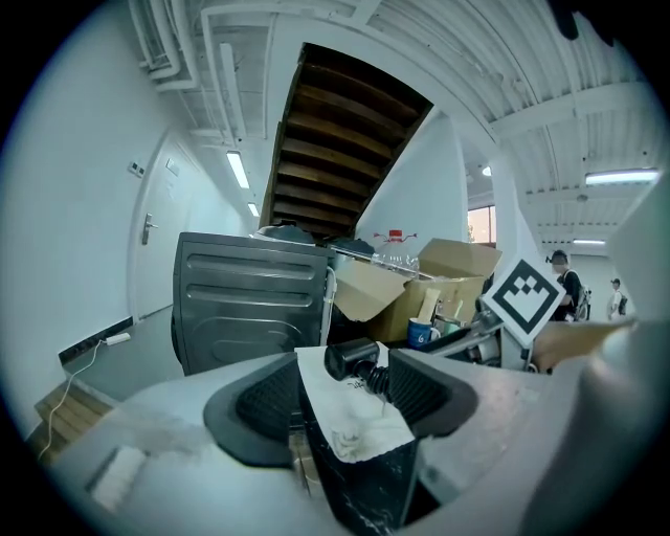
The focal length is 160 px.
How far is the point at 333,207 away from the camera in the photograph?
81.83 inches

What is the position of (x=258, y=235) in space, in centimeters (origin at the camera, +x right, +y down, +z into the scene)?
(-63.5, -29.1, 113.1)

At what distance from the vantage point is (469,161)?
1.858 m

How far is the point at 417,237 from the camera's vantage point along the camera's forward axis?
1.354 metres

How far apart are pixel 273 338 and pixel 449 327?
0.636m

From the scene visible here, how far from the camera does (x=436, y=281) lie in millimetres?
538

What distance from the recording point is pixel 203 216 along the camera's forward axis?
7.100 feet

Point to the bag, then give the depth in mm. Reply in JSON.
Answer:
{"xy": [351, 419], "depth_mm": 181}

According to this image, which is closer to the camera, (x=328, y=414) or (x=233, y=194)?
(x=328, y=414)

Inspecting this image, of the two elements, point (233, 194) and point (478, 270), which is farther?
point (233, 194)

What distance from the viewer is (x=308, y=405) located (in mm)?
206

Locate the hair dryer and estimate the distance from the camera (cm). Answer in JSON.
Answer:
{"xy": [356, 360], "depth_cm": 28.2}

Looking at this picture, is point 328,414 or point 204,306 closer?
point 328,414

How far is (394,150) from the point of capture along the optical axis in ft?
4.758

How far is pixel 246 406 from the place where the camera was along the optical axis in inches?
1.76

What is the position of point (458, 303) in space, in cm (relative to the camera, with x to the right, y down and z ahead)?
(49.3, 12.8, 56.3)

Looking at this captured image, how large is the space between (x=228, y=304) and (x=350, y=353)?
39.6 cm

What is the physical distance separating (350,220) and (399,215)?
2.876 ft

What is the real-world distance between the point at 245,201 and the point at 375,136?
368.2 cm
